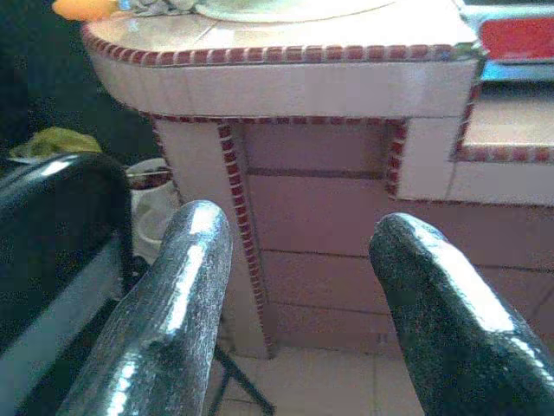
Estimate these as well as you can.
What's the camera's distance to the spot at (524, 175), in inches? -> Roughly 15.0 in.
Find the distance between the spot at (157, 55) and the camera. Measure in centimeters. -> I'd say 38.8 cm.
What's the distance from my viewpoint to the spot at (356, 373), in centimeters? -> 85.5 cm, roughly.
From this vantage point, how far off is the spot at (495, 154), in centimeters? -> The spot at (495, 154) sits about 37.6 cm away.
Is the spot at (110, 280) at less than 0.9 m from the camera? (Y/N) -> Y
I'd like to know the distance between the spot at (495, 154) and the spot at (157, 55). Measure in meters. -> Just about 0.385 m.
